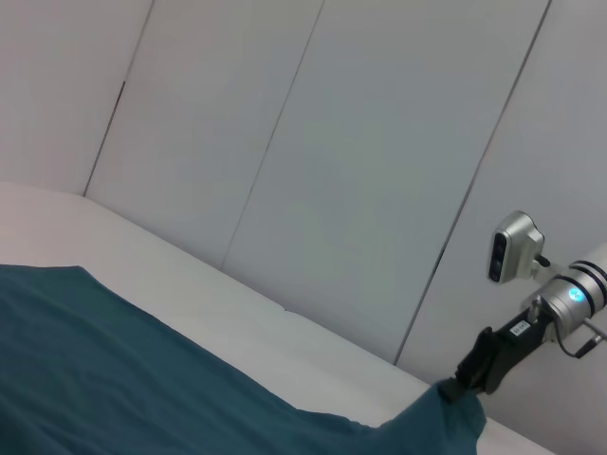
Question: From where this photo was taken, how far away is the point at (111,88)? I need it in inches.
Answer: 46.8 in.

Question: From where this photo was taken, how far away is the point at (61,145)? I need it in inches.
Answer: 45.1 in.

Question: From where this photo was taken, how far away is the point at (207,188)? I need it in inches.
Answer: 44.7 in.

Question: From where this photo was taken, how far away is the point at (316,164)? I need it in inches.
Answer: 40.8 in.

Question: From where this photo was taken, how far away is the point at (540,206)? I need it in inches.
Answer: 34.3 in.

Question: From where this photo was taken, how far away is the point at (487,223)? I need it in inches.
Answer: 35.5 in.

